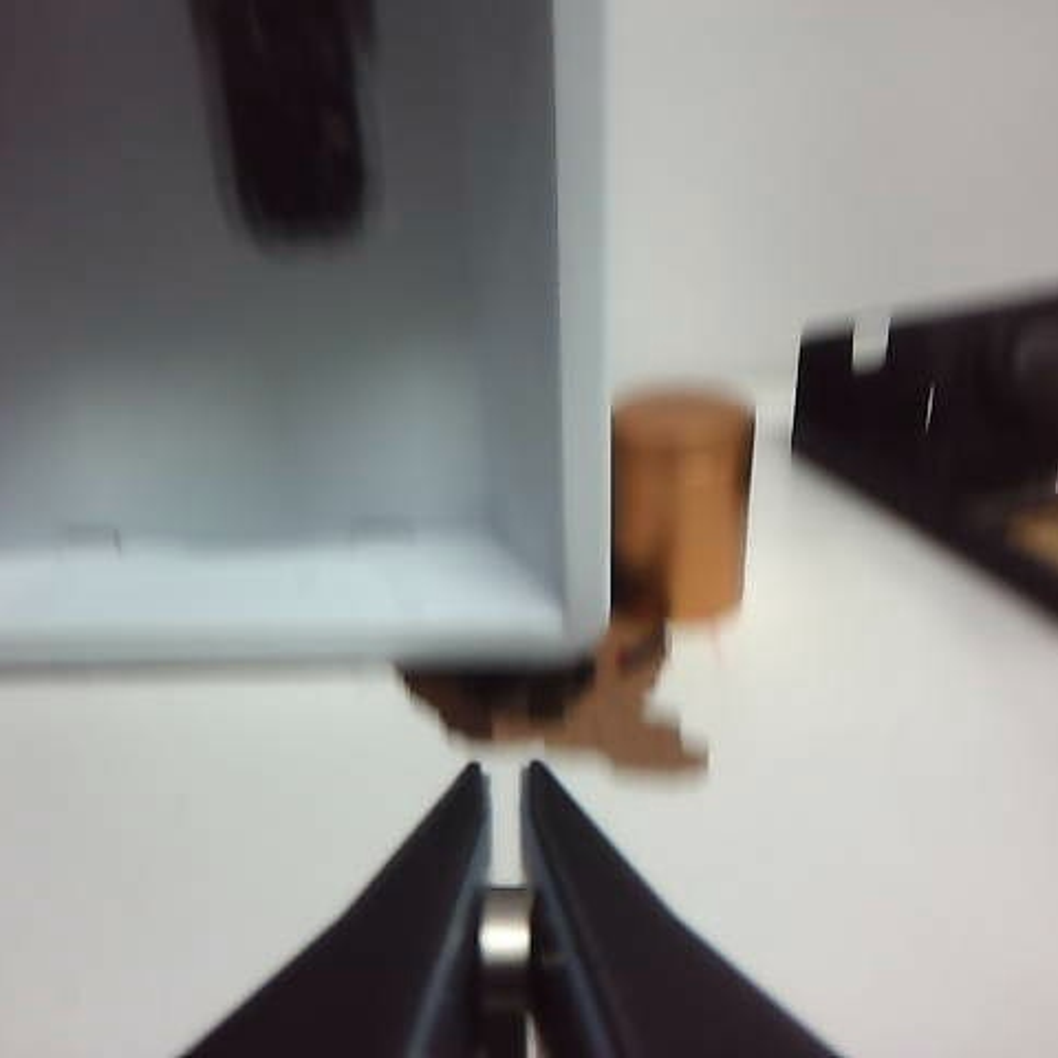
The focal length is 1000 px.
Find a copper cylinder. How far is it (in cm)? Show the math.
Pixel: (682, 441)
Edge pixels: (683, 391), (683, 620)
Size in pixels = 620 - 391 = 229 px
Physical size ≈ 7.1 cm
Depth = focal length · physical size / size in pixels = 1000 · 7.1 / 229 = 31.0 cm
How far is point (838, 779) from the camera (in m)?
0.253
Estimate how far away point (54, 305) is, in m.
0.289
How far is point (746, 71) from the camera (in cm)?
43.7
